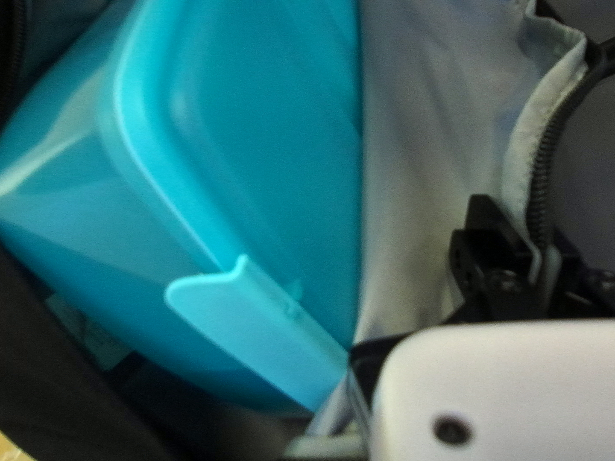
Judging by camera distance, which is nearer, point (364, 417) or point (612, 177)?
point (364, 417)

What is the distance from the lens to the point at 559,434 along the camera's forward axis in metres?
0.062

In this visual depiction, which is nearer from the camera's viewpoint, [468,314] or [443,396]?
[443,396]

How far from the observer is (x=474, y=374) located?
7.1 cm

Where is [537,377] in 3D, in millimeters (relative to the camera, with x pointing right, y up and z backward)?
(36, -23, -70)

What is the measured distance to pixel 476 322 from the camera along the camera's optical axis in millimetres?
107

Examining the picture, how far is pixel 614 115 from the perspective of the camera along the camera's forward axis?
579mm

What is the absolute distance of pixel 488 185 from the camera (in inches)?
6.91

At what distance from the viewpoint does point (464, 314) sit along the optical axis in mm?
109

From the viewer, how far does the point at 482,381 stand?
0.230 feet

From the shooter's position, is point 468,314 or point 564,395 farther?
point 468,314

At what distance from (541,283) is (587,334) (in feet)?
0.156

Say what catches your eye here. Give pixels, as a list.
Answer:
- clip (263, 328)

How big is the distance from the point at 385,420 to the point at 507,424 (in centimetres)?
1.8

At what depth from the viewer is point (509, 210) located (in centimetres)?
13.8

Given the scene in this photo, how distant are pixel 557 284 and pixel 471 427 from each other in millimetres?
71

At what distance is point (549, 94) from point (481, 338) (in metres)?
0.109

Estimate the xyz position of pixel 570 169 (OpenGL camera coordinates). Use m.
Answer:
(0.378, 0.088, -0.631)
